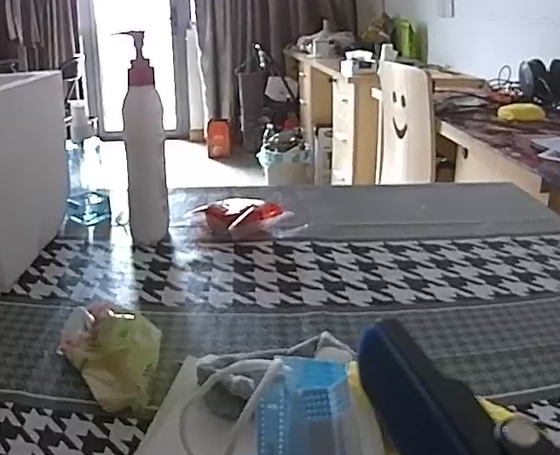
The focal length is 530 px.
Estimate, in the real 3D scene, the distance from pixel [119, 334] to pixel [275, 181]. Measure in m. It comes to 2.478m.
Estimate the distance that separates pixel [320, 117] and pixel [289, 299]. Measure in m. They're about 2.442m apart.
Tell me how far into the scene pixel [275, 181] sits, measured from the camera. Measure in m. It's roughly 2.746m from the lens.
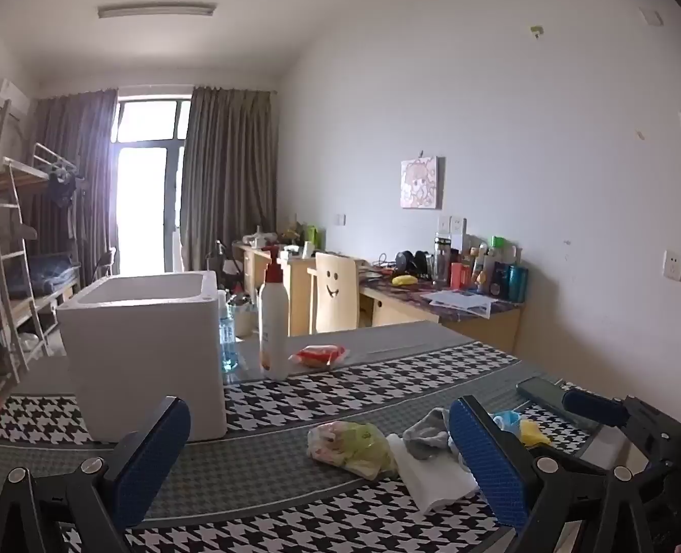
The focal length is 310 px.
Estimate, in the real 3D scene, the distance from pixel [334, 139] to pixel [323, 482]. Measure in m. It comes to 2.658m.
Estimate the distance that separates pixel [304, 506] and pixel [130, 252]. Measure in m. They're about 3.925m apart.
Tell me how far into the scene pixel [507, 223] sits, measured from the camera. Measure in m. It's roughly 1.245m from the lens.
